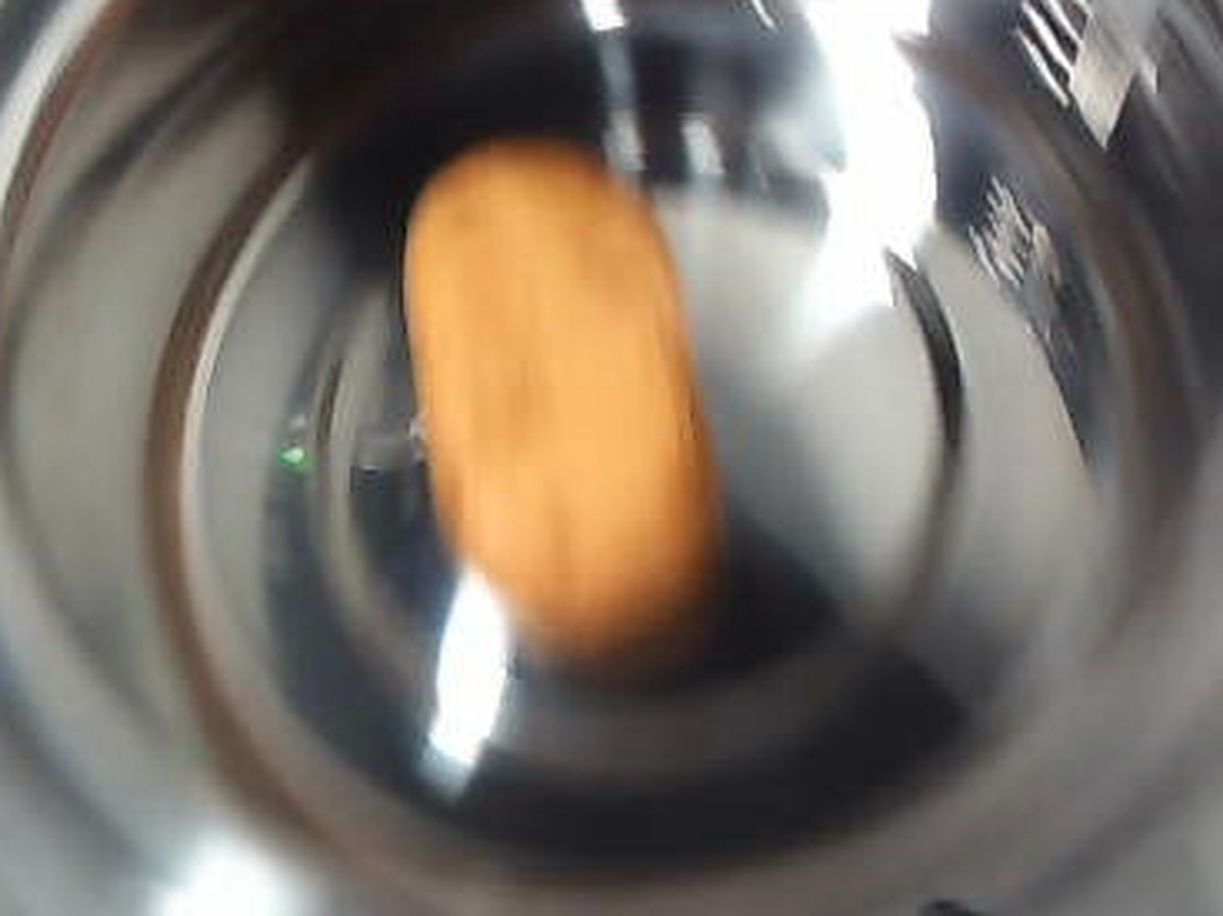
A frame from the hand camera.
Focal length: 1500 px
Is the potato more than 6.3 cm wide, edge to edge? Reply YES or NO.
NO

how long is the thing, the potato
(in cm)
10.1

